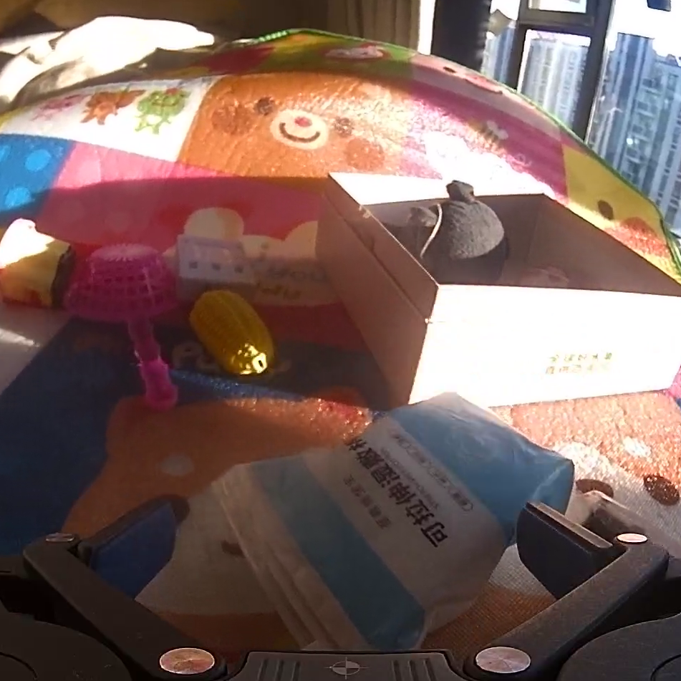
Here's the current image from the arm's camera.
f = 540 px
Input: If this image were projected onto a thin translucent screen, which side of the black plush would the pink strainer seem to be on, right or left, to someone standing behind the screen?
Output: right
Input: If the photo were rotated 180 degrees, which side of the yellow corn toy at (232, 334) would the pink strainer be on, left or right?
Output: right
Input: To switch this shot from landscape to portrait, suppose you rotate it a quarter turn to the right, clockwise. Would the black plush then sit below or above the yellow corn toy at (232, 334)?
Output: below
Input: If the gripper is at the image centre, which way, right or left, must it move in the image to get away from the yellow-brown toy at (31, 262)?
Output: right
Input: If this image were displayed normally, would the part of the small white carton at (214, 262) show up on the left or right half?
Output: left
